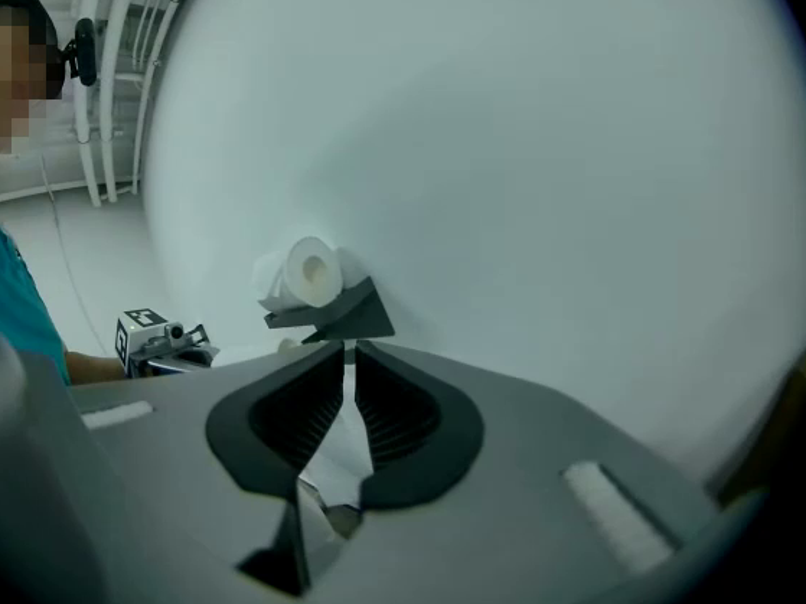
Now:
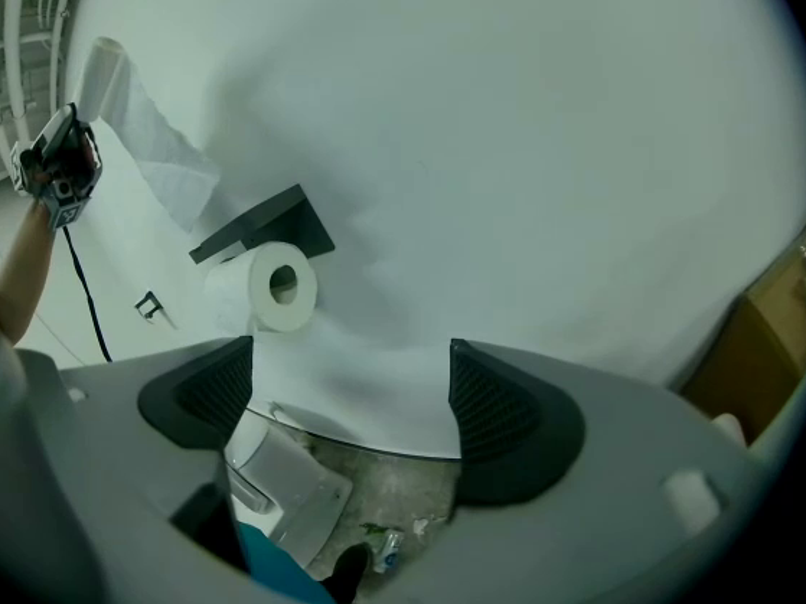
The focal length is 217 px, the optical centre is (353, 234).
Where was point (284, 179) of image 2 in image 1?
[357, 271]
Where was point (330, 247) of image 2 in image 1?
[389, 332]
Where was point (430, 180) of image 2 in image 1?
[482, 291]
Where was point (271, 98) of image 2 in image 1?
[353, 205]
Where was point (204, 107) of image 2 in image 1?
[291, 196]
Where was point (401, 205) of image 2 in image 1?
[455, 308]
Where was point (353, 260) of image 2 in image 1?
[408, 346]
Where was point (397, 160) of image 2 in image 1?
[455, 272]
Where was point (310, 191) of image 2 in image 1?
[378, 284]
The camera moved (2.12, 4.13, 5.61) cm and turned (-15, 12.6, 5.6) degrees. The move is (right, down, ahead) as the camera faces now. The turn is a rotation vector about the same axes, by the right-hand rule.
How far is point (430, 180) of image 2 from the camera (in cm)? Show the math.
In image 1: (482, 291)
Lens distortion: too large to triangulate
Depth ≈ 20.1 cm
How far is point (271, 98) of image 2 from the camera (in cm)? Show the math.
In image 1: (353, 205)
Lens distortion: too large to triangulate
Depth ≈ 21.5 cm
